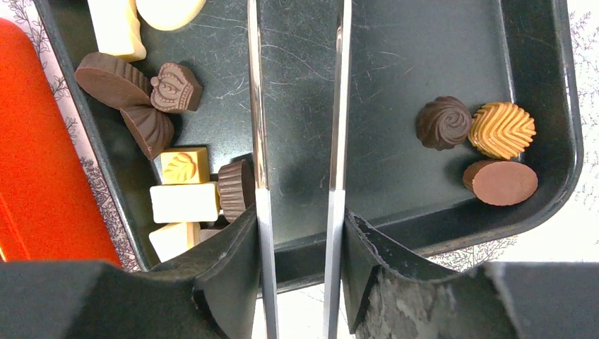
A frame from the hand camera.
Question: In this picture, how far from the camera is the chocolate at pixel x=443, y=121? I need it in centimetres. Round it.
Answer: Approx. 16 centimetres.

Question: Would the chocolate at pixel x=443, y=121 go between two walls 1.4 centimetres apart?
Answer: No.

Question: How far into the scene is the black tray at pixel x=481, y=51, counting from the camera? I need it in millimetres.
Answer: Approx. 166 millimetres.

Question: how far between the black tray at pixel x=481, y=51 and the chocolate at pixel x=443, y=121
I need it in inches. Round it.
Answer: Approx. 2 inches.

